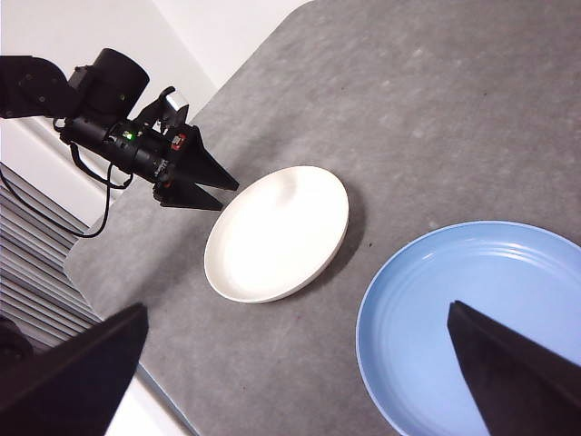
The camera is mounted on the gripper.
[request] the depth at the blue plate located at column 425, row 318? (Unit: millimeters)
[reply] 356 mm
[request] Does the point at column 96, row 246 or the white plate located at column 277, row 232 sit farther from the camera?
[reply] The point at column 96, row 246
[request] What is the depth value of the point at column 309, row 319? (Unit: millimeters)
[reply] 422 mm
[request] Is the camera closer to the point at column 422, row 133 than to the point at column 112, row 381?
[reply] No
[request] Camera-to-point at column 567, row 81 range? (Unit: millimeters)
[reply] 440 mm
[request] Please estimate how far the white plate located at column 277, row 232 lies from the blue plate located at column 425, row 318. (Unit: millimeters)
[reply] 219 mm
